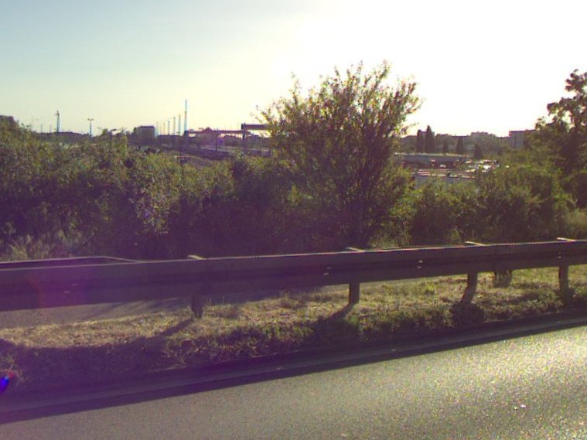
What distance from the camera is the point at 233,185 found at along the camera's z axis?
11.6 m

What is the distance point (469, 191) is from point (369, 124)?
4.38 meters

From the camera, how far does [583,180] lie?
77.5 feet

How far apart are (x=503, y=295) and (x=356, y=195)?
4236mm

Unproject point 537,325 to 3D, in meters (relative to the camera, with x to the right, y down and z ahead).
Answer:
(2.38, 0.99, 8.09)

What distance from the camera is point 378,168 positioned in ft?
44.5

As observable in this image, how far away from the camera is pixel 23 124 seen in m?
10.5

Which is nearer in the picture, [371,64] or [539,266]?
[539,266]

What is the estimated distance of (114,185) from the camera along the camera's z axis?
9.77 metres

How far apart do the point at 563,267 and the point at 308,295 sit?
14.5 feet

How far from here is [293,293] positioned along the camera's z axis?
318 inches

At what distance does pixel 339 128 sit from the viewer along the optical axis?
1324 cm

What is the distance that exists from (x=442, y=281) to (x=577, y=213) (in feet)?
34.3

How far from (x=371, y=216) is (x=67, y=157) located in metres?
5.31

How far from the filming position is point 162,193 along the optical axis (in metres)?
10.4

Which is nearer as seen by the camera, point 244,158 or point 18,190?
point 18,190

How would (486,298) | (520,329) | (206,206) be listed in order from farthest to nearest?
(206,206)
(486,298)
(520,329)

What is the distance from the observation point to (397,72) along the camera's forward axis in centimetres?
1393

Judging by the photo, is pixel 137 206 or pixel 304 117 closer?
pixel 137 206

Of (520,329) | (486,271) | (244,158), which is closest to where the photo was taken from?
(520,329)

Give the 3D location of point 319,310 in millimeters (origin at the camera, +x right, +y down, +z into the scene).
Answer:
(214, 806, 7247)

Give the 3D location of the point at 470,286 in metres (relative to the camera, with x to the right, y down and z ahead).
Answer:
(1.98, 0.72, 9.13)

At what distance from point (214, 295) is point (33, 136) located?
4.75 metres
